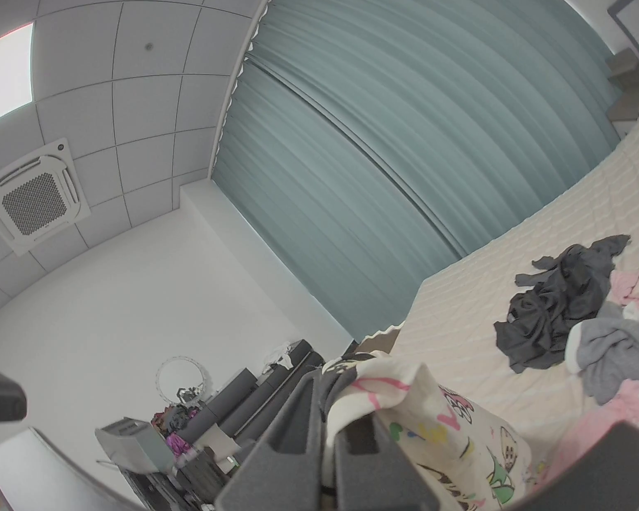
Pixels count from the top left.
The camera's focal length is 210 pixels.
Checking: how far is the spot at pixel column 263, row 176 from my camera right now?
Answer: Around 207 cm
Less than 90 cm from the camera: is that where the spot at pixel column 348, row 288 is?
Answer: No
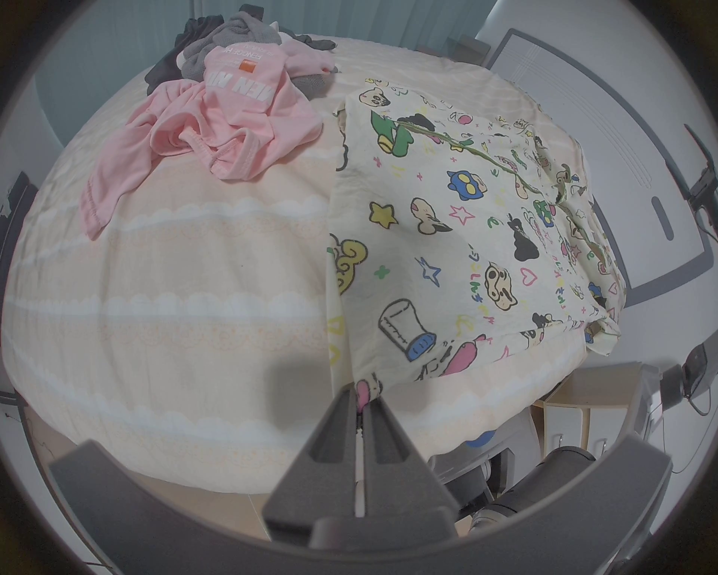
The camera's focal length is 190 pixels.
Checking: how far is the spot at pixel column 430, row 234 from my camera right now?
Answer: Around 14 cm
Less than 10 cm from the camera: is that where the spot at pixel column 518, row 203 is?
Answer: No
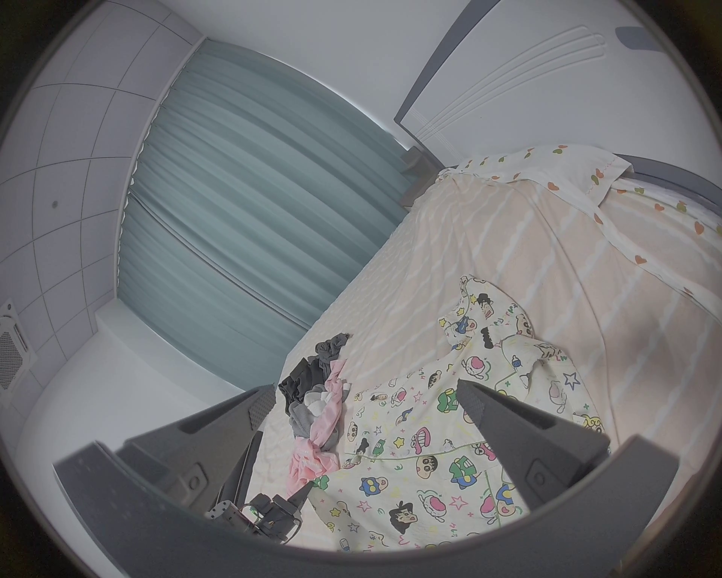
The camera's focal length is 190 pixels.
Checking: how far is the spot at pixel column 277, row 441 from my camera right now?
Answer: Around 78 cm
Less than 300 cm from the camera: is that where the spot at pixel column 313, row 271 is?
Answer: Yes
